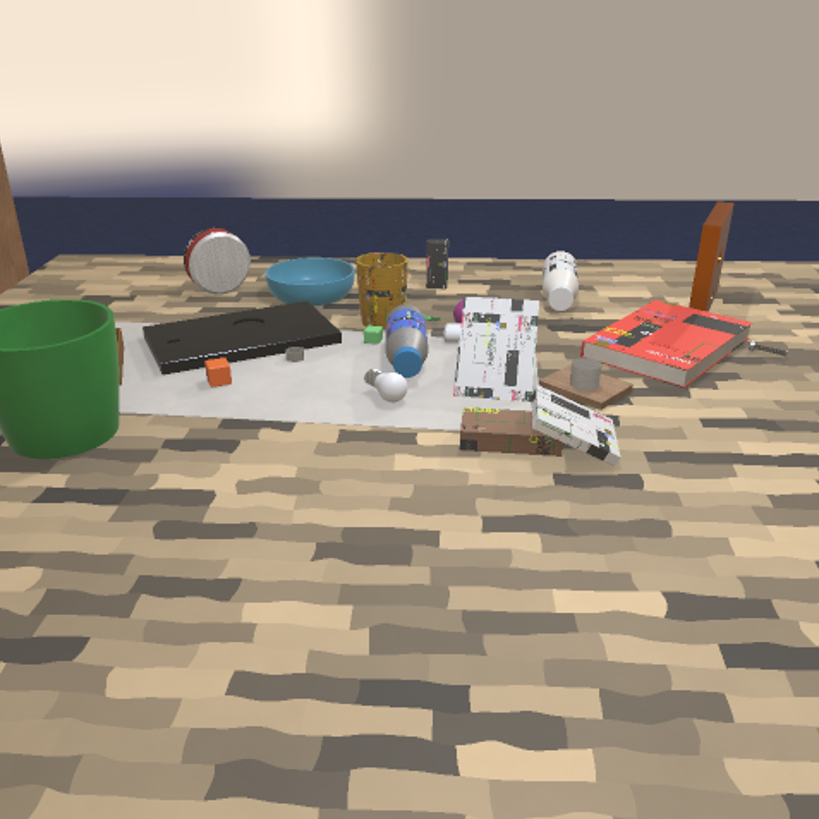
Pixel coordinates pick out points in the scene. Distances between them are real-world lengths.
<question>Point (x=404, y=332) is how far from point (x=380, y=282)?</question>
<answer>0.122m.</answer>
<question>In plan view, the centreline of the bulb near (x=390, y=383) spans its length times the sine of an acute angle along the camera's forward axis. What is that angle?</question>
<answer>49°.</answer>
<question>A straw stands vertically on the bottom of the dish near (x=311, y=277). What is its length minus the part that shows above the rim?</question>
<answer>0.029m.</answer>
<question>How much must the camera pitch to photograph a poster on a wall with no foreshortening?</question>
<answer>27°.</answer>
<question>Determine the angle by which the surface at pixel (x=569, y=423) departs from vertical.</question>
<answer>67°.</answer>
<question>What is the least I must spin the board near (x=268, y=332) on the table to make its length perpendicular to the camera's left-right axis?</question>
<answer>64°.</answer>
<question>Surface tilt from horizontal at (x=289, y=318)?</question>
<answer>0°.</answer>
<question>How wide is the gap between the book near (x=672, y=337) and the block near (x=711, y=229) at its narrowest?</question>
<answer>0.009m.</answer>
